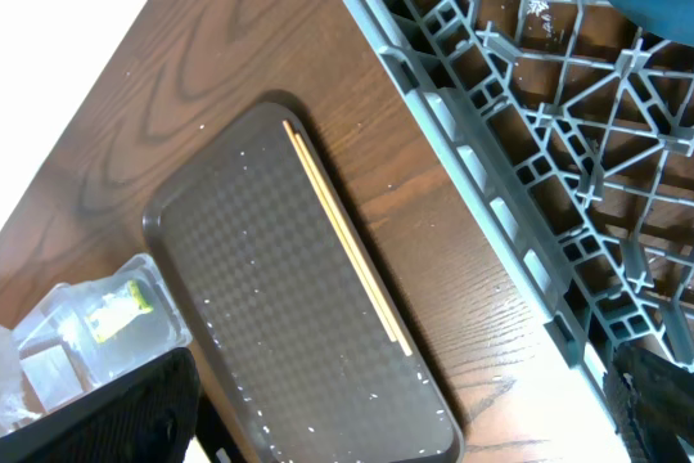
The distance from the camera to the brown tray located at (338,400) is 466 millimeters.
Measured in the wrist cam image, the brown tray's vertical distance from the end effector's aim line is 297 millimeters down.
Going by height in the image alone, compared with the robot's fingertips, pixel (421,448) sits lower.
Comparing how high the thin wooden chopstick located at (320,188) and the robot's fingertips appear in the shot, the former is higher.
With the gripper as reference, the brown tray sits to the left.
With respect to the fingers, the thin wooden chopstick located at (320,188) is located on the left.
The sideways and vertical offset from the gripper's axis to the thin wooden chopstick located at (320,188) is 75 millimeters left and 61 millimeters down.
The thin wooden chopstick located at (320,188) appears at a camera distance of 406 millimeters.
